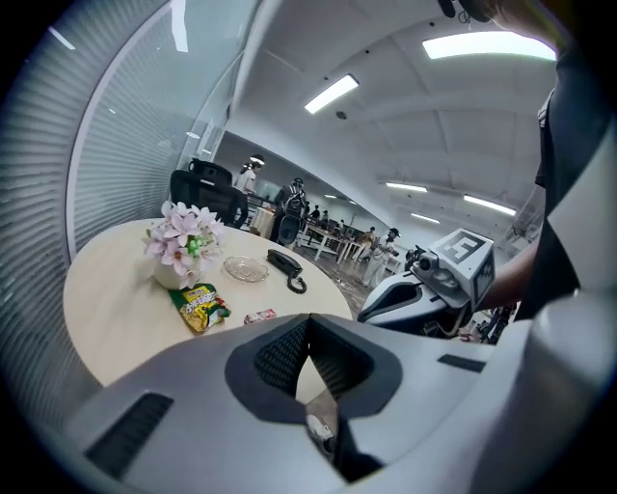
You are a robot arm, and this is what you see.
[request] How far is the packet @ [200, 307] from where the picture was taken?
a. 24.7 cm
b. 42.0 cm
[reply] a
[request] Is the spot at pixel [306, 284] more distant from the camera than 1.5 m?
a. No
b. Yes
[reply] a
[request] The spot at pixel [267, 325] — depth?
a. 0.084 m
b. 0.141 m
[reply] a
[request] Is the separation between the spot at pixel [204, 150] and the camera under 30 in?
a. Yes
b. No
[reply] b
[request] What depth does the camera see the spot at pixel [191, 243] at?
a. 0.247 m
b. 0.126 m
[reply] a
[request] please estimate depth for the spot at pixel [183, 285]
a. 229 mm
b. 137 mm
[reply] a
